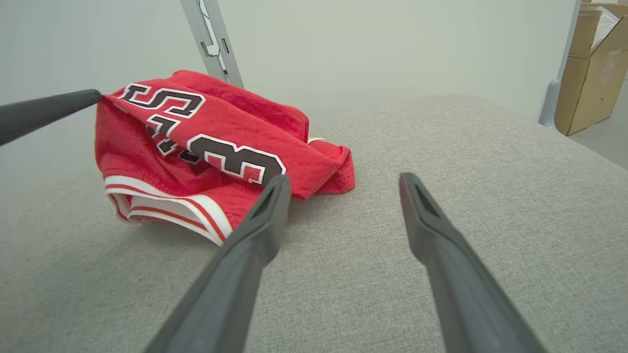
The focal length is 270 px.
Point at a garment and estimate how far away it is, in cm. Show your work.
Pixel: (198, 140)
Endpoints: (96, 131), (344, 192)
Size in the image = sqrt((344 - 96)^2 + (192 - 131)^2) = 255 px
Actual size ≈ 23.0 cm
Distance from the camera = focal length * actual size / size in the image = 270 * 23.0 / 255 = 24.4 cm
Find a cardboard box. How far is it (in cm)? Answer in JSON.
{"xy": [597, 63], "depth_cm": 86.0}
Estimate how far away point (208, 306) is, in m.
0.058
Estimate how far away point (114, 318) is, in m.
0.208
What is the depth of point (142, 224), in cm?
29.1
